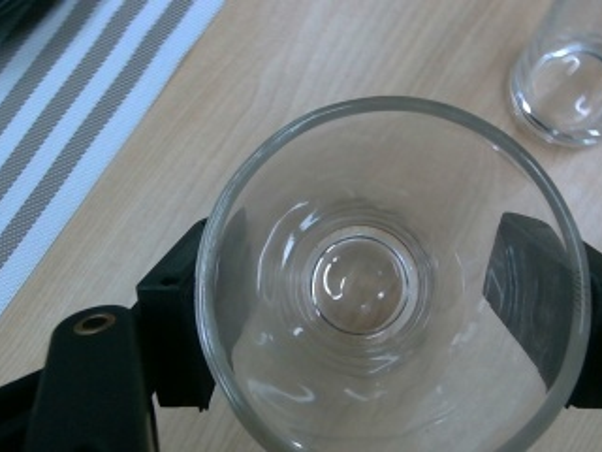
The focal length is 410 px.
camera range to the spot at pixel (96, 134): 216 mm
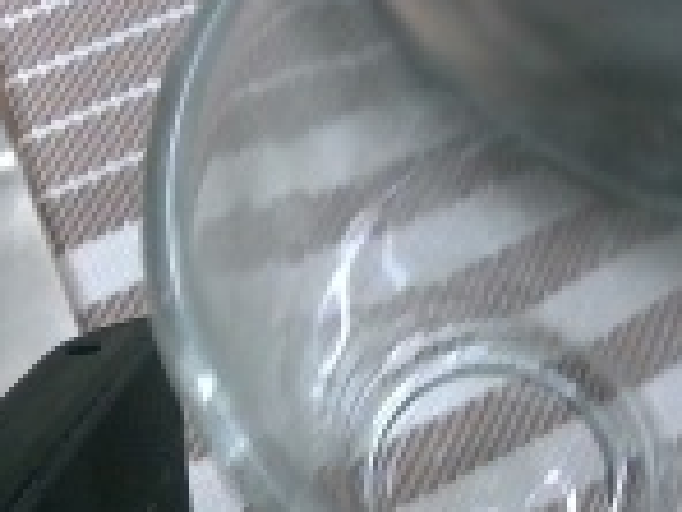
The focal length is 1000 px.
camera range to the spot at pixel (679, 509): 156 mm
